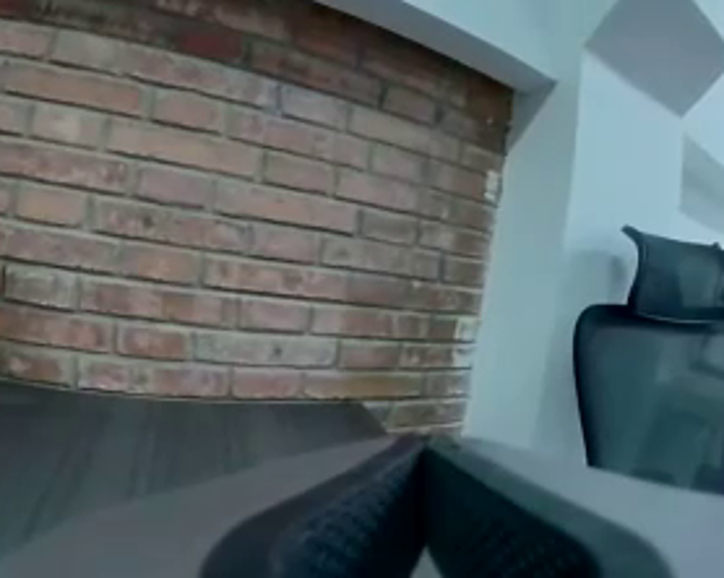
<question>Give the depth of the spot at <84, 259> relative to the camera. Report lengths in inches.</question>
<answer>About 21 in</answer>
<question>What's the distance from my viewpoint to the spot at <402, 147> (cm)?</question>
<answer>About 68 cm</answer>
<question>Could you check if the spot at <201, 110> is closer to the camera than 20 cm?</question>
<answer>No</answer>
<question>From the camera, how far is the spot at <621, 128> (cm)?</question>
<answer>About 62 cm</answer>
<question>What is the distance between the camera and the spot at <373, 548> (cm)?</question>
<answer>About 8 cm</answer>
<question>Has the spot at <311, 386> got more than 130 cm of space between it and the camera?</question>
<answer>No</answer>
